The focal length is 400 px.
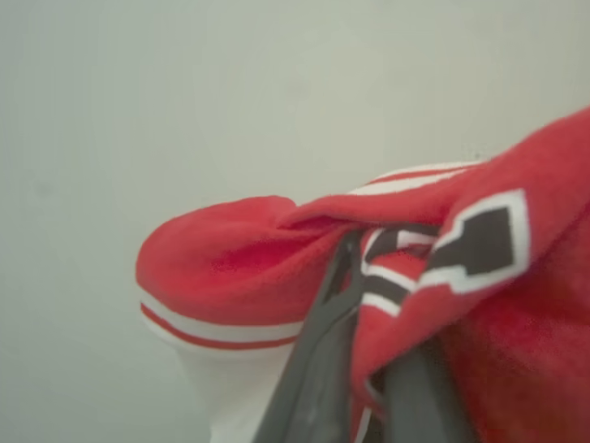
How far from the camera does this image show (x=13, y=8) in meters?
0.414

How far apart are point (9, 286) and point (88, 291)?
8.0 cm

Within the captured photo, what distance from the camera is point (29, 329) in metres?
0.561

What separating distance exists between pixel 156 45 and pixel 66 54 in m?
0.085

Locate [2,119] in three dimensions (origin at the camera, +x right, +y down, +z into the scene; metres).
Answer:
(-0.295, -0.105, 0.460)

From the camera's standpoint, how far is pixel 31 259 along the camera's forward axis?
527 mm

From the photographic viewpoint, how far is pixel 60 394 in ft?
1.996

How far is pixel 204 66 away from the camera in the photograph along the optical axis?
46.9 centimetres

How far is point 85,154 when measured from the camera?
492 mm

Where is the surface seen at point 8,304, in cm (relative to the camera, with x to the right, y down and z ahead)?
(-33.4, 9.7, 54.3)

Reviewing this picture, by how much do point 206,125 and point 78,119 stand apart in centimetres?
12.9

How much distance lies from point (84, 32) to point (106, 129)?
4.00 inches

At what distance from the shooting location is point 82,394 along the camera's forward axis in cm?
59.9

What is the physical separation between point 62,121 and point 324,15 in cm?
30.6

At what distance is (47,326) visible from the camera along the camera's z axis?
566mm

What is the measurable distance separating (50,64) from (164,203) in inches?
7.22

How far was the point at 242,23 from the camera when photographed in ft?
1.482

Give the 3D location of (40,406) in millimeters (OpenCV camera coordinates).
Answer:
(-336, 247, 611)
